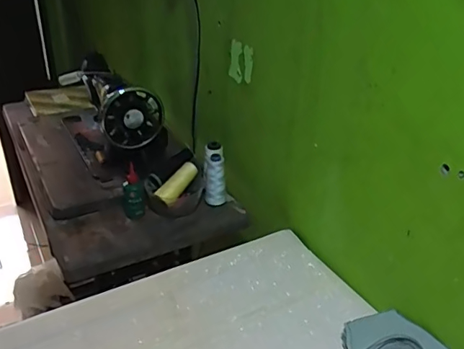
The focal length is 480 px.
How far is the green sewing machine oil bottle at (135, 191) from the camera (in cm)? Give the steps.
Edges: (131, 162), (133, 219)
Real size ≈ 12.1 cm
Size in the image = √((133 - 131)² + (219 - 162)²) = 57 px
Depth = focal length · real size / size in the image = 480 · 12.1 / 57 = 101.9 cm
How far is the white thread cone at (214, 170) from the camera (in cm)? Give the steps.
Edges: (213, 141), (215, 206)
Real size ≈ 14.1 cm
Size in the image = √((215 - 213)² + (206 - 141)²) = 65 px
Depth = focal length · real size / size in the image = 480 · 14.1 / 65 = 104.1 cm
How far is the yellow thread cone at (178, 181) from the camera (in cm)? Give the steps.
Edges: (195, 166), (161, 200)
Real size ≈ 10.4 cm
Size in the image = √((195 - 161)² + (200 - 166)²) = 48 px
Depth = focal length · real size / size in the image = 480 · 10.4 / 48 = 104.0 cm
